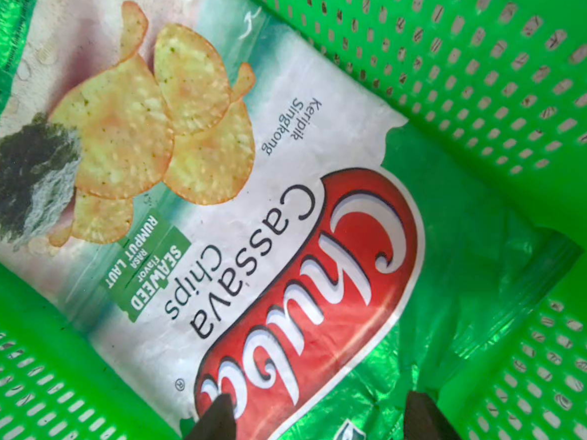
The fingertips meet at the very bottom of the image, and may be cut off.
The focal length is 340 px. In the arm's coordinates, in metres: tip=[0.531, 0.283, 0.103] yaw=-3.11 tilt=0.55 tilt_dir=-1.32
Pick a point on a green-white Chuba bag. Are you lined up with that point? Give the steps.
Green-white Chuba bag: at (239, 219)
Where the gripper would land: (339, 360)
Error right in the image ≈ -0.047 m
Error up in the image ≈ 0.056 m
Image right, in the arm's axes = (cos(yaw), sin(yaw)) = (cos(-3.11), sin(-3.11)) = (-1.000, -0.032)
Image up, in the arm's axes = (-sin(yaw), cos(yaw)) = (0.032, -1.000)
Move = error right × image right + error up × image up = -0.047 × (-1.000, -0.032) + 0.056 × (0.032, -1.000) = (0.049, -0.054) m
Goal = tip + move = (0.531, 0.283) + (0.049, -0.054) = (0.580, 0.229) m
Distance to move = √(0.049² + (-0.054)²) = 0.073 m
Lined up (within 0.02 m)? 0.073 ≥ 0.02, so no
